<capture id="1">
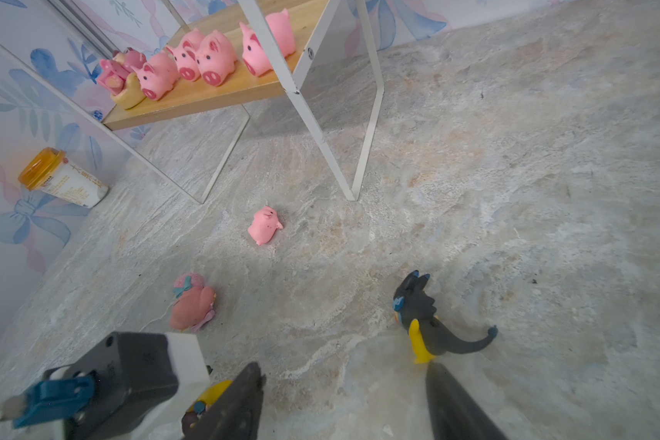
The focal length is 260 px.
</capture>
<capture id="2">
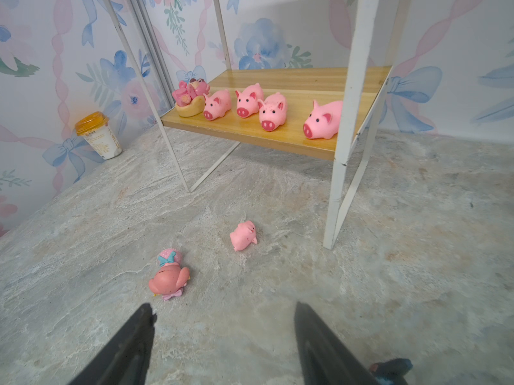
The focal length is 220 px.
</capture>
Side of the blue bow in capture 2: left.
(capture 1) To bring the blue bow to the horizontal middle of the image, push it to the right.
